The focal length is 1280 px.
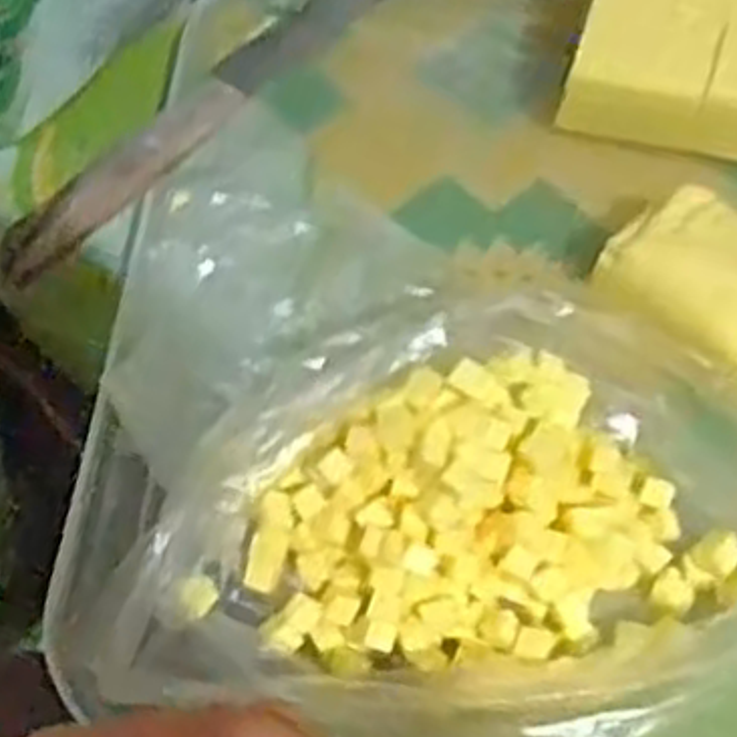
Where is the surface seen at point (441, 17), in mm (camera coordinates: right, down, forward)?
(27, -133, 504)

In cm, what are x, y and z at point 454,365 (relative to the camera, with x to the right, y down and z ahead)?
(2.4, -0.1, 36.6)

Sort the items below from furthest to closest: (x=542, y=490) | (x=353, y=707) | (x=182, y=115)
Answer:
(x=182, y=115) → (x=542, y=490) → (x=353, y=707)

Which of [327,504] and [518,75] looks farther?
[518,75]

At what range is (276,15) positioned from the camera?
1.602 ft

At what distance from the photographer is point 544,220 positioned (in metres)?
0.467

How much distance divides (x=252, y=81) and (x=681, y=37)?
0.148m

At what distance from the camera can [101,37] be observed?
44.5cm

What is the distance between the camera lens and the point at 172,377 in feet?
1.331

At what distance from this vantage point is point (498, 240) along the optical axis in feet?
1.516

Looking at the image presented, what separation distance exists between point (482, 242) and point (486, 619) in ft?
0.482

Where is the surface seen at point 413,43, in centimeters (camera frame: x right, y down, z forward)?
(1.6, -12.2, 49.8)

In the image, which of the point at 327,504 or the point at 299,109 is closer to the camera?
the point at 327,504

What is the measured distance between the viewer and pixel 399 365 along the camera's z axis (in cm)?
36.3

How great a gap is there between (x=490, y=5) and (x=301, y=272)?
14.5 cm

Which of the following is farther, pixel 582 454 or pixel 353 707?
pixel 582 454

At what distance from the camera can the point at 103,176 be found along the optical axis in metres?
0.428

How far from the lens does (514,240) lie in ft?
1.515

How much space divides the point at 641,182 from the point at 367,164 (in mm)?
97

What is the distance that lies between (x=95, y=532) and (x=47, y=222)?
105mm

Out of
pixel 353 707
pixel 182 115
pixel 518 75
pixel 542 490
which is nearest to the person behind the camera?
pixel 353 707

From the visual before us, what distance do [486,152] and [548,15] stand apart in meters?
0.068

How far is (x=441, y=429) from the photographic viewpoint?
1.188 feet
